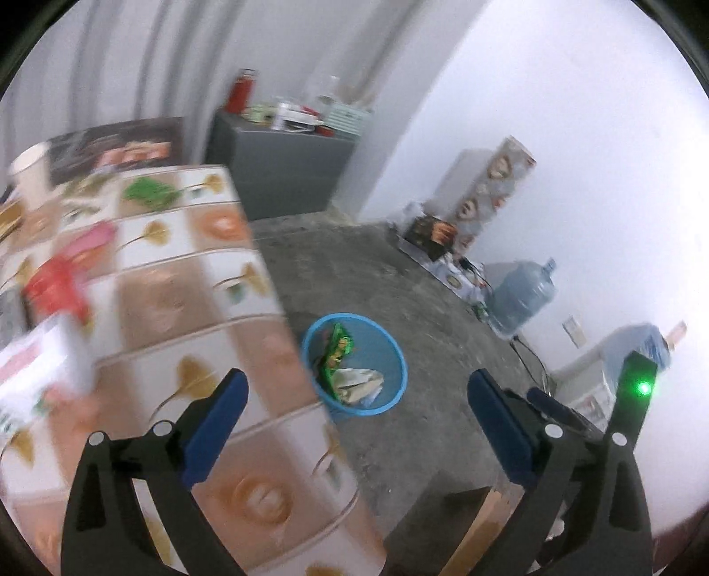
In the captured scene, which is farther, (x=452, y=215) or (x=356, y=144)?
(x=452, y=215)

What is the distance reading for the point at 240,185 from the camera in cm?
89.2

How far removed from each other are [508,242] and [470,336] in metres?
0.623

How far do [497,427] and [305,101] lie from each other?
131.1cm

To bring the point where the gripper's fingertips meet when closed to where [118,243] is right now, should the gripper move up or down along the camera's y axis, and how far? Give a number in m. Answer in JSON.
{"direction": "up", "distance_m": 0.094}

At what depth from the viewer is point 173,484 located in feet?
0.138

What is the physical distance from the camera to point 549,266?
1.131m

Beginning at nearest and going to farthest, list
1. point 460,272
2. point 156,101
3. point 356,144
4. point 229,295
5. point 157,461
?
point 157,461 < point 229,295 < point 156,101 < point 356,144 < point 460,272

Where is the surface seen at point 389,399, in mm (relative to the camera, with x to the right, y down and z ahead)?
(89, 244, 604)

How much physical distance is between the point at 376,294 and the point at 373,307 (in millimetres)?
73

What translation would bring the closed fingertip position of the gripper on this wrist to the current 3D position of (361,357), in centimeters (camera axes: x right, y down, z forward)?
(3.0, 13.9, 62.3)

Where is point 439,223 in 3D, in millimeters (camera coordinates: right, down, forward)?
(442, -358, 1285)

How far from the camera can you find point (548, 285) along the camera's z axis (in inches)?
44.53

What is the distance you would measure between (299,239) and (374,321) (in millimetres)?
467

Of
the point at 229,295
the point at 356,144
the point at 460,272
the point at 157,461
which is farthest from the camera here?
the point at 460,272

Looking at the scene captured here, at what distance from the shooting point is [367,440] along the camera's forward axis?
0.687m

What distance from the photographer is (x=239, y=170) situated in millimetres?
836

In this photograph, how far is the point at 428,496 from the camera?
2.047 feet

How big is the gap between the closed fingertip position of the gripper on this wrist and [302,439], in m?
0.111

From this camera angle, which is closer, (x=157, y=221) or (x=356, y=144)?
(x=157, y=221)

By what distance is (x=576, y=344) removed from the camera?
119.8 cm

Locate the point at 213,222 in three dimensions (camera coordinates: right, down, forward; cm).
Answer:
(-17.4, -9.3, 30.6)

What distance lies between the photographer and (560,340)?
1.274m

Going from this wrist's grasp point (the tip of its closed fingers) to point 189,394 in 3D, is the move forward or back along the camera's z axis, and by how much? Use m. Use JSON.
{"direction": "forward", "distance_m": 0.046}

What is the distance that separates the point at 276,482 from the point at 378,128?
1321 mm

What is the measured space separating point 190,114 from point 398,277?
114.5cm

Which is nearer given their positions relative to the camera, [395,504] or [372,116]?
[395,504]
